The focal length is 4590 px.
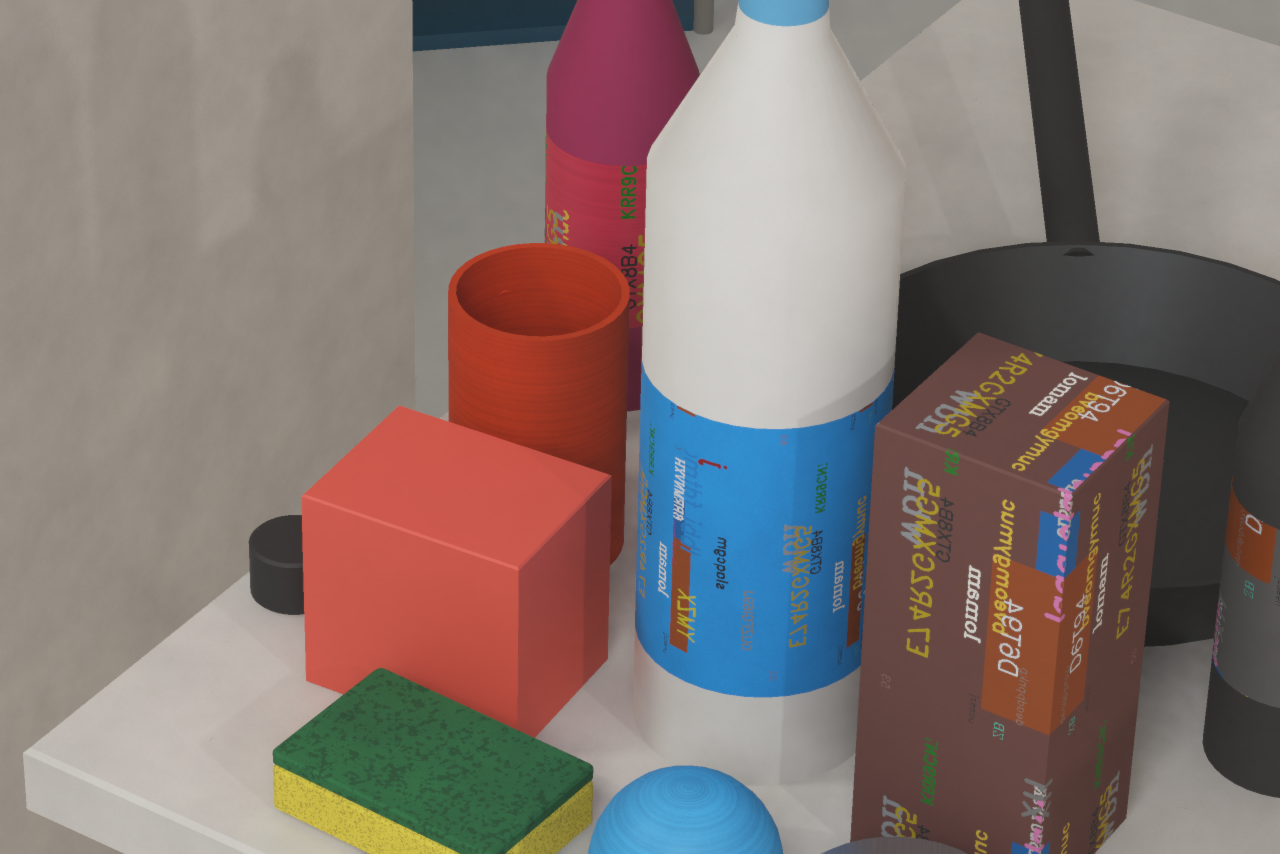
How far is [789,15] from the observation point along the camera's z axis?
1.503 meters

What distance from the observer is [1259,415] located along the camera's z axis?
1.582 metres

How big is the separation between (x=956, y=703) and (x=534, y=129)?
83.72 inches

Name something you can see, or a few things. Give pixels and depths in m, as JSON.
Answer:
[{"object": "box", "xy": [458, 569], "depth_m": 1.624}]

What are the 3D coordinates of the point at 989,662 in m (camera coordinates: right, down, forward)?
(0.117, 0.079, 1.540)

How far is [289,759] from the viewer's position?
161.2cm

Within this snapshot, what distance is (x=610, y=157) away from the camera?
5.831 feet

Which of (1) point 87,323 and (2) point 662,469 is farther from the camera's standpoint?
(1) point 87,323

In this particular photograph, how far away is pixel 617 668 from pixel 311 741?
0.138m

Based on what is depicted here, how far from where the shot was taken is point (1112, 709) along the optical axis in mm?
1586

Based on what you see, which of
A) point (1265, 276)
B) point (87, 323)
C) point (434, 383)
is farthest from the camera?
point (434, 383)

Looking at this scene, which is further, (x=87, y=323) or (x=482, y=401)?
(x=87, y=323)

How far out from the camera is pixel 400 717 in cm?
163.2

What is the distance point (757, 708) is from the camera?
1.628 meters

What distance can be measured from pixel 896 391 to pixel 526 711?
0.264 metres

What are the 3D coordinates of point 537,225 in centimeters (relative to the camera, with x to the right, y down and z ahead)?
(-7.9, -15.5, 353.0)

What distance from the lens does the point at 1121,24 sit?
2116 millimetres

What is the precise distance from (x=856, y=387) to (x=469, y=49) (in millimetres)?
2220
